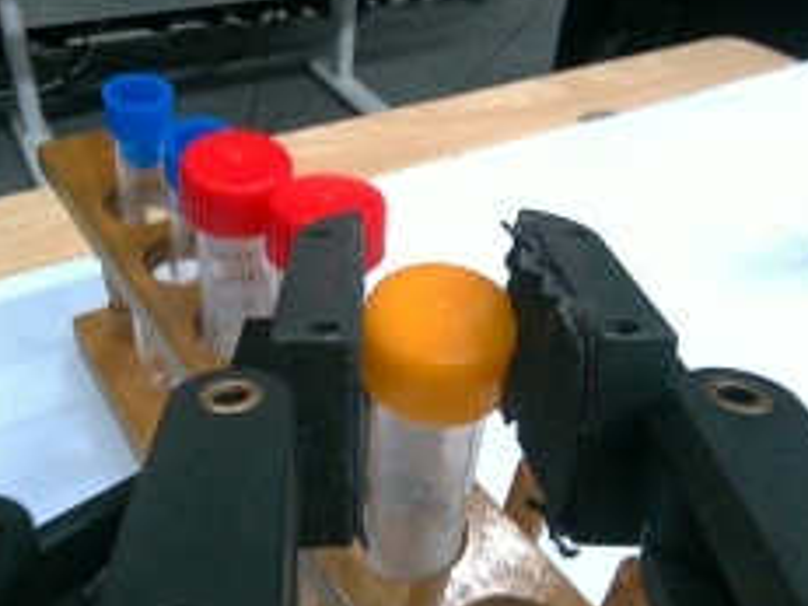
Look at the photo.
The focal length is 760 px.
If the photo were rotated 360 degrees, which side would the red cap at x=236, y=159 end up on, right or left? left
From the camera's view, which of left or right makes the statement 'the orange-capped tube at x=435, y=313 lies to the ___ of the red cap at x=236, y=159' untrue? left
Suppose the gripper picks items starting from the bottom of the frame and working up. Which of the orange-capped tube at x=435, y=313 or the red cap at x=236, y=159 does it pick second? the red cap
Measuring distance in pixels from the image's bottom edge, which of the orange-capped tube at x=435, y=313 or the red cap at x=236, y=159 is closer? the orange-capped tube
